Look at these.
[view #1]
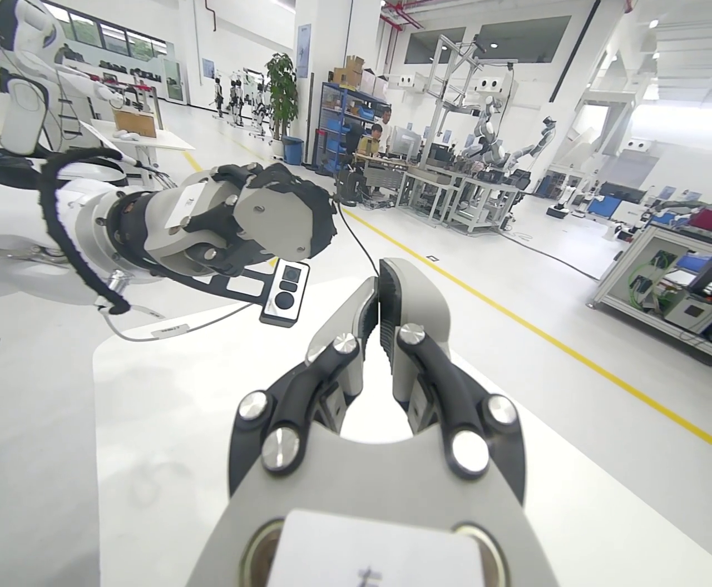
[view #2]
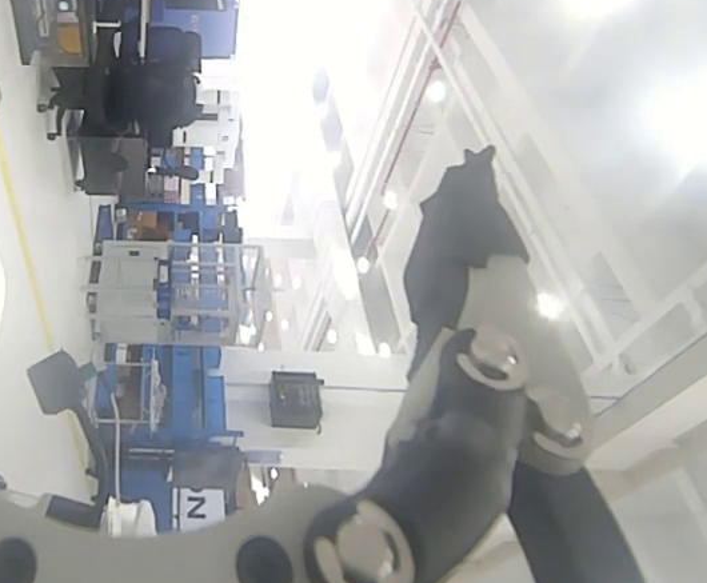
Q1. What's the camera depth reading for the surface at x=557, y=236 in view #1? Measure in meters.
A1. 4.95 metres

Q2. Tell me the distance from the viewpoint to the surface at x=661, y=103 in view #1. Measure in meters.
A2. 4.73 metres

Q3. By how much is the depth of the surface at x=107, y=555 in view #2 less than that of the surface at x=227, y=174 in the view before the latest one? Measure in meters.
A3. 0.09 metres

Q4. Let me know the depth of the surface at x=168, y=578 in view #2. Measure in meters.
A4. 0.07 metres

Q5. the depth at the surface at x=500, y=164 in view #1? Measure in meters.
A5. 3.76 metres

